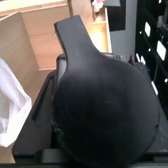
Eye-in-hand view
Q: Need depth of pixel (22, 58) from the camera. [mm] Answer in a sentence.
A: In this image, the depth of pixel (22, 58) is roughly 720 mm.
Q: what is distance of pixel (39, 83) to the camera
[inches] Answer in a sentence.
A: Pixel (39, 83) lies at roughly 35.3 in from the camera.
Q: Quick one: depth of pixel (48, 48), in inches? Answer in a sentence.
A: From where the picture was taken, pixel (48, 48) is about 31.7 in away.
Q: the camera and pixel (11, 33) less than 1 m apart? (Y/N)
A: Y.
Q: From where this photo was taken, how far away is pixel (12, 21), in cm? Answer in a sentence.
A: The distance between the lens and pixel (12, 21) is 63.4 cm.
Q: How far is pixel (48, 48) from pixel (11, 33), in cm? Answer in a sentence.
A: Pixel (48, 48) and pixel (11, 33) are 21.7 cm apart.
